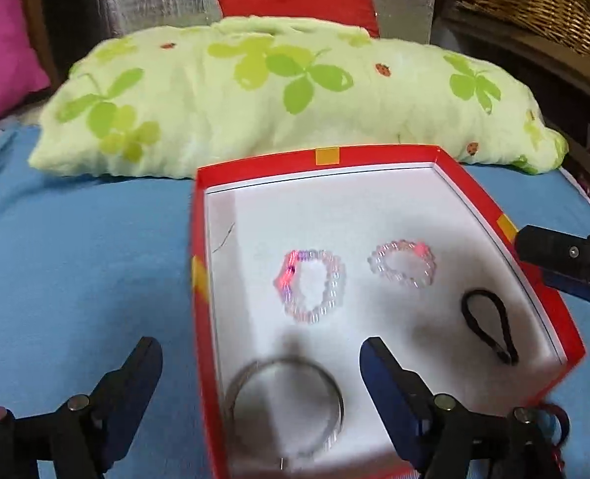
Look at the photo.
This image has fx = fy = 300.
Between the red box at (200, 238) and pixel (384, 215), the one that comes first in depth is the red box at (200, 238).
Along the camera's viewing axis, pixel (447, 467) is 4.7 centimeters out.
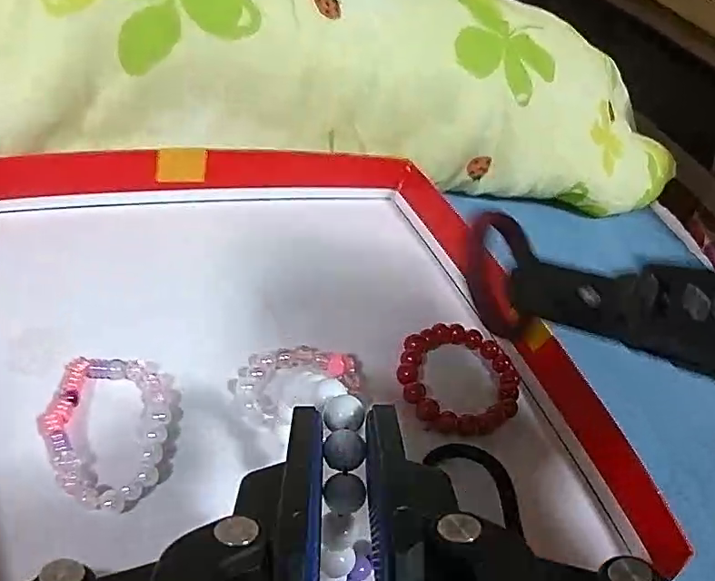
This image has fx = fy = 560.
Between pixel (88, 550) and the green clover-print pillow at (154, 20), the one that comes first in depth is pixel (88, 550).
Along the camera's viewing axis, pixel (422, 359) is 24.6 centimeters out.
